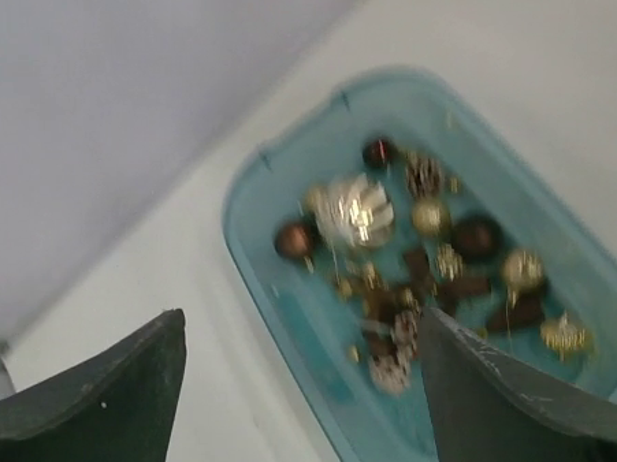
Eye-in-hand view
Question: The gold ball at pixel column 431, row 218 would linger in the frame longest under a pan in which direction, right or left?
Answer: right

Question: Would a rule saying the gripper must be to the right of the gold ball, in the camera's view, be satisfied?
Answer: no

